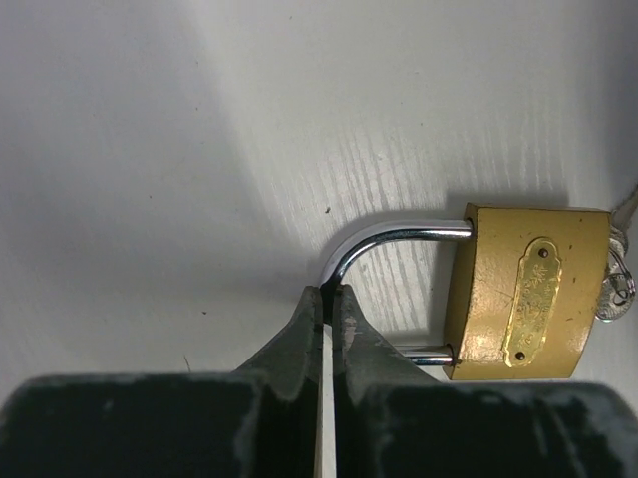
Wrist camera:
1. How far away does the surface at column 478, row 402 sit from the point where this was shot?
0.032 meters
2. What is the true 3D distance from the surface at column 520, row 245 to the surface at column 478, row 402?
0.123 meters
3. Not the pixel distance, the real one: how far is the surface at column 582, row 334 from the surface at column 20, row 358?
0.189 meters
4. What distance is the surface at column 582, row 250 from the camera at?
0.142 meters
5. depth of the surface at column 520, row 245
0.141 meters
6. What's the camera depth reading for the surface at column 20, row 358?
0.138 meters
7. Can you tell how far the surface at column 582, row 334 is from the camera?
0.149 meters
